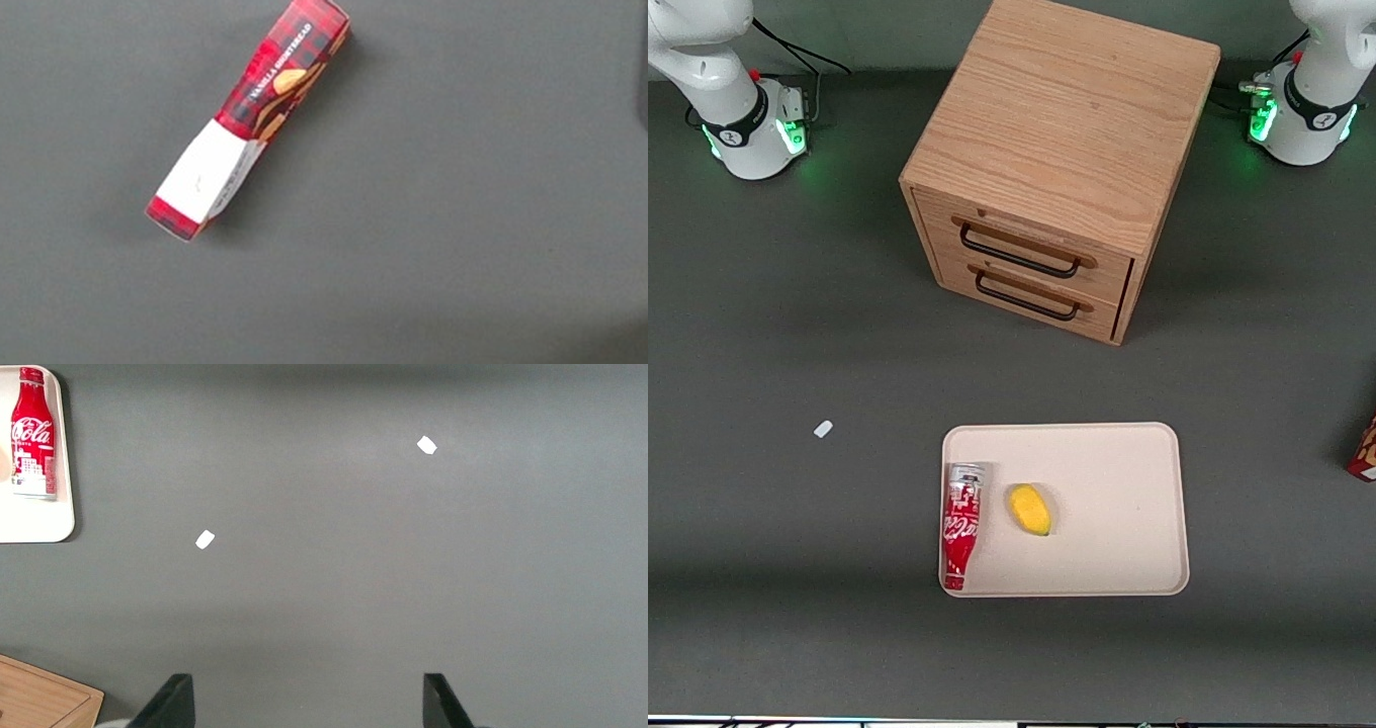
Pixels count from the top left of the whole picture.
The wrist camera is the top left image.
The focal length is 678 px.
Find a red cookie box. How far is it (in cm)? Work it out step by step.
Pixel: (251, 108)
Edges: (169, 230), (331, 1)
Apparent size = sqrt((331 - 169)**2 + (230 - 1)**2) = 281 px
Real size ~ 20.6 cm
Distance = focal length * real size / apparent size = 678 * 20.6 / 281 = 49.7 cm
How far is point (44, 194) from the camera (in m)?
0.61
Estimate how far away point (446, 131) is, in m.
0.60
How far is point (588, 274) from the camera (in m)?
0.61
